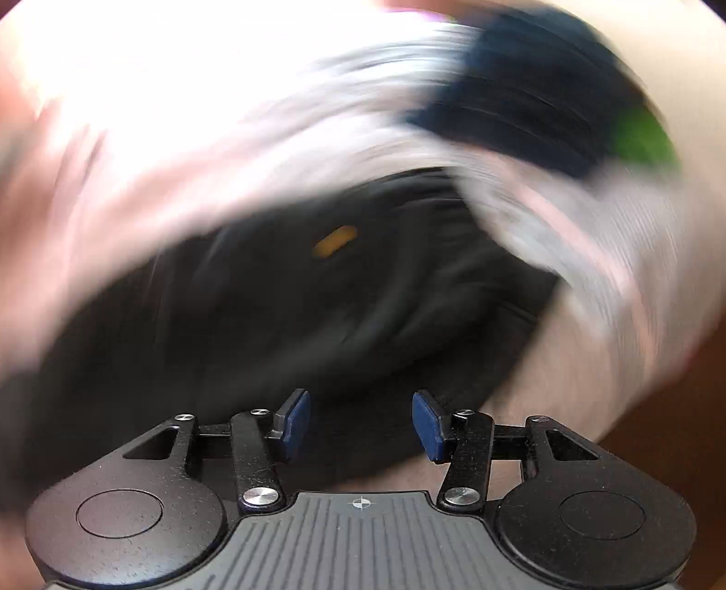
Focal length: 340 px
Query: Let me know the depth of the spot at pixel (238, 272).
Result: The camera is 27.8 cm from the spot at pixel (238, 272).
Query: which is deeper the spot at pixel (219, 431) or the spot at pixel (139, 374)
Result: The spot at pixel (139, 374) is farther.
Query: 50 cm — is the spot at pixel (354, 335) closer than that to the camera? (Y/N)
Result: Y.
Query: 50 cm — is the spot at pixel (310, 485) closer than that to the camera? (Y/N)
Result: Y.
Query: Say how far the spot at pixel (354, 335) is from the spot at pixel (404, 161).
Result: Roughly 25.9 cm.
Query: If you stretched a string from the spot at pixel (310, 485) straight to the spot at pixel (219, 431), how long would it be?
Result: I get 15.3 cm.
